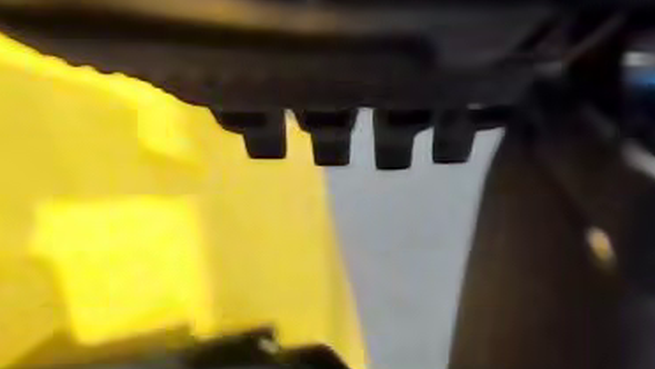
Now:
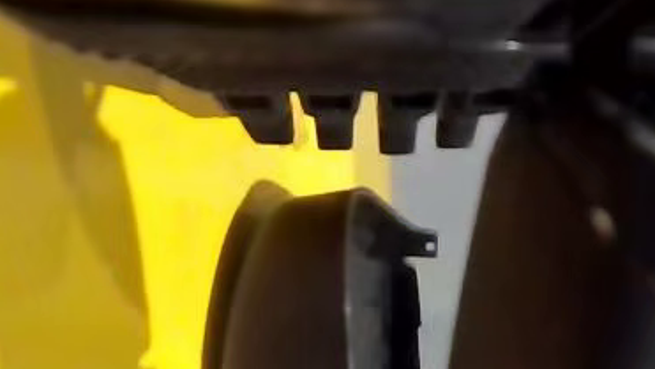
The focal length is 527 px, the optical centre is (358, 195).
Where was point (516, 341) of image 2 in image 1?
on the gripper
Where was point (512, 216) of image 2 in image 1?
on the gripper
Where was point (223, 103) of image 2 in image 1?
on the gripper
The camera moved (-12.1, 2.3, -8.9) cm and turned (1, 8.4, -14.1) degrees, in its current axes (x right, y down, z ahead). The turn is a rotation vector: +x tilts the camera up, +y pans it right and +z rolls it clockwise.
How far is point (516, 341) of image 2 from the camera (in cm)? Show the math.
In image 1: it moves with the camera, so can't triangulate
Depth by eye ≈ 6.0 cm
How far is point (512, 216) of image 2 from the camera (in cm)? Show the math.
In image 1: it moves with the camera, so can't triangulate
Depth by eye ≈ 6.1 cm
